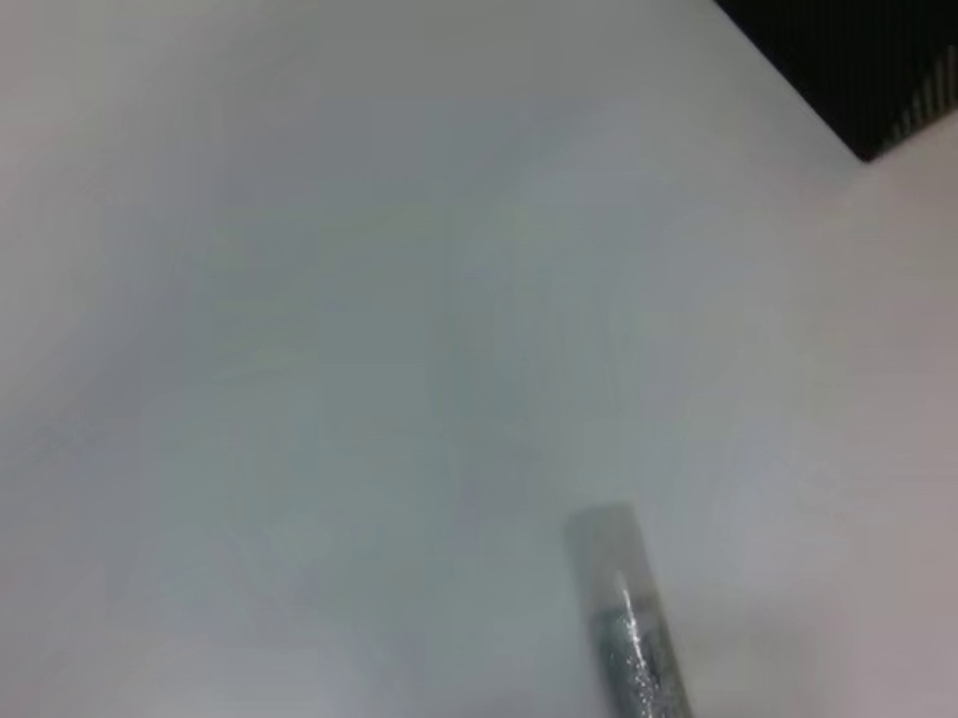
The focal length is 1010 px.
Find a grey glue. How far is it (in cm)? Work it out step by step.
Location: (642, 660)
Endpoints: (597, 663), (671, 642)
Span in pixels = √((671 − 597)² + (663 − 642)²) = 77 px
True span ≈ 1.6 cm
Depth = focal length × true span ÷ span in pixels = 1010 × 1.6 ÷ 77 = 21.0 cm
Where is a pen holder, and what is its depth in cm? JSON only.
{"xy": [875, 60], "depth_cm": 21.7}
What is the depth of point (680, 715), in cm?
20.4
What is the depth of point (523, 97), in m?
0.252
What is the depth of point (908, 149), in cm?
24.2
